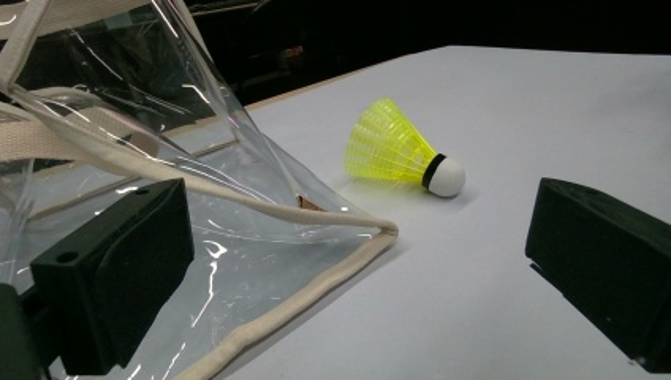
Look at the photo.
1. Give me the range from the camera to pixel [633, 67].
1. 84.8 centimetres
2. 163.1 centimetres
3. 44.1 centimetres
3. 44.1 centimetres
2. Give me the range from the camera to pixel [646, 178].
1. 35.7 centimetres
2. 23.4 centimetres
2. 23.4 centimetres
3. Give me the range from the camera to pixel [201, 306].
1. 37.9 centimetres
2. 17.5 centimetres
2. 17.5 centimetres
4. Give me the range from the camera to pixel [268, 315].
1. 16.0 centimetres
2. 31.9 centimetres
1. 16.0 centimetres
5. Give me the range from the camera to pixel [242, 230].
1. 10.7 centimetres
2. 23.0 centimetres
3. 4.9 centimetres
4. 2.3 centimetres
2. 23.0 centimetres
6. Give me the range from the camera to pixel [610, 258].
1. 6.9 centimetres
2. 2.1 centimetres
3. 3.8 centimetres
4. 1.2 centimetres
1. 6.9 centimetres
